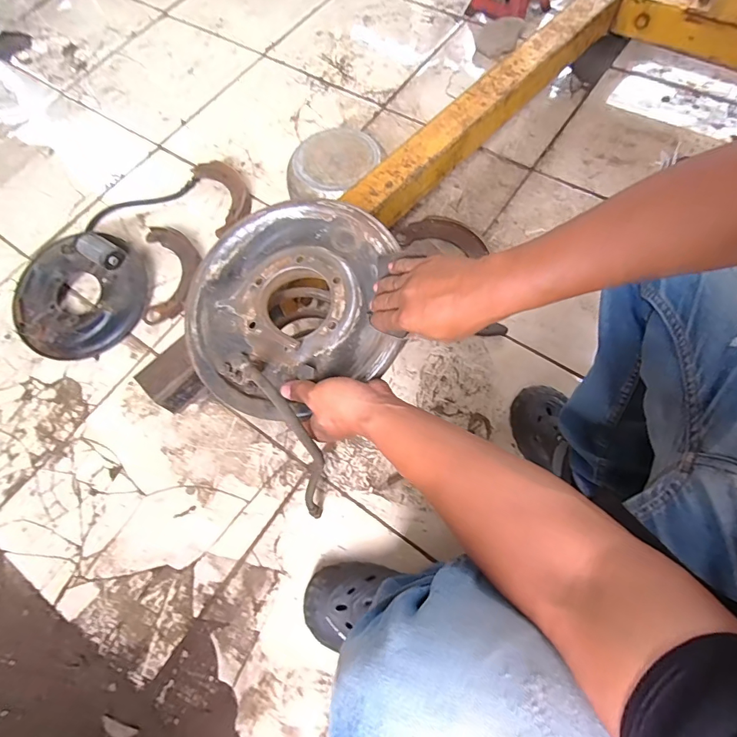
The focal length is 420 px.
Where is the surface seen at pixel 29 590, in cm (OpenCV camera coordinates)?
(-53.6, 35.1, 66.8)

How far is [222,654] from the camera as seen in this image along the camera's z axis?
625 mm

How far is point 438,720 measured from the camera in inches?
7.65

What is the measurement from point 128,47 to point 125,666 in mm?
1495

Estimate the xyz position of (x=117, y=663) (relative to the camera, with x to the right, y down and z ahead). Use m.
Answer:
(-0.374, 0.440, 0.629)

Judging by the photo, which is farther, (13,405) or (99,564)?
(13,405)

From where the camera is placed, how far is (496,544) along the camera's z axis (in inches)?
10.71

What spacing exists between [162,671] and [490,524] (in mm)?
622

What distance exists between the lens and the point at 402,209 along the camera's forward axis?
0.766 meters

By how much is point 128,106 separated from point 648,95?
4.233 ft

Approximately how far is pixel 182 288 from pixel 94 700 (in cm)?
68.2

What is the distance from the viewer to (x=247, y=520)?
2.274 feet

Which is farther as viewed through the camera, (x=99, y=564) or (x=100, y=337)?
(x=100, y=337)

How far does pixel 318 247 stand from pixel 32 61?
1.329 meters

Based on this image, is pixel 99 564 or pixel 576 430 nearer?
pixel 576 430

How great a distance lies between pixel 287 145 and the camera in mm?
1016

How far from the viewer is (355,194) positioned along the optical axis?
0.721 metres

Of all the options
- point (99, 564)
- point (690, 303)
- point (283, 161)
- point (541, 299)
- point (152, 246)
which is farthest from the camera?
point (283, 161)

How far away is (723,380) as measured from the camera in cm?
37.9

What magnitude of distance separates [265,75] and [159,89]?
28.3 centimetres

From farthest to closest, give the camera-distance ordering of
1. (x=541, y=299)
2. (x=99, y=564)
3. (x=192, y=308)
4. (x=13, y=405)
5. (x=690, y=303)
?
(x=13, y=405) → (x=99, y=564) → (x=192, y=308) → (x=690, y=303) → (x=541, y=299)

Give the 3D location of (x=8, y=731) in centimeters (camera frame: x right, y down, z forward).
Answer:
(-51.5, 52.0, 60.3)

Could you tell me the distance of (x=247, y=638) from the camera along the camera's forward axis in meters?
0.628
